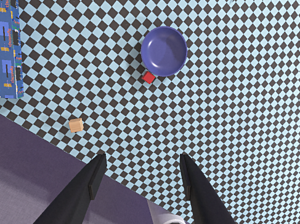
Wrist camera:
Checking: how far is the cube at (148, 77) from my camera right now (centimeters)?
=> About 41.1 cm.
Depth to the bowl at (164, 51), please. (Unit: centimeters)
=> About 42.0 cm.
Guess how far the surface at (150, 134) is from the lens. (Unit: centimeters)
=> About 46.8 cm.
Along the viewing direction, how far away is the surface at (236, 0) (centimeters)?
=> About 43.0 cm.
